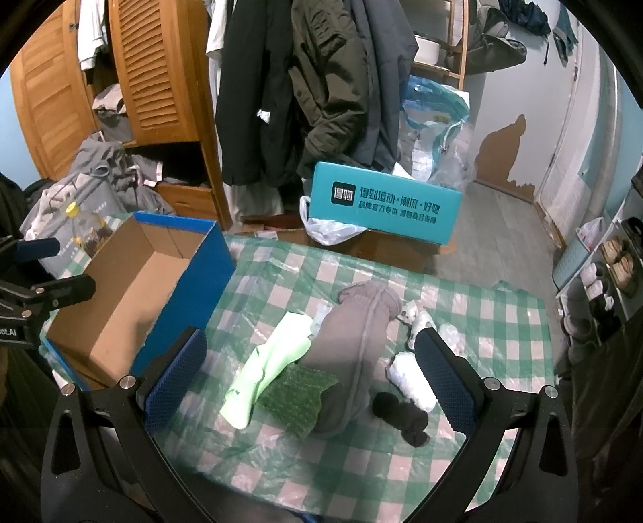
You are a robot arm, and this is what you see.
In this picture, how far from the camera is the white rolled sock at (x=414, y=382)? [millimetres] 273mm
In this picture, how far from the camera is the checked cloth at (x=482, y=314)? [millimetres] 348mm
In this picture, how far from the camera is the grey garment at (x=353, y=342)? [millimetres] 284mm
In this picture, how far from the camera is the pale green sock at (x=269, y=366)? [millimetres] 297mm
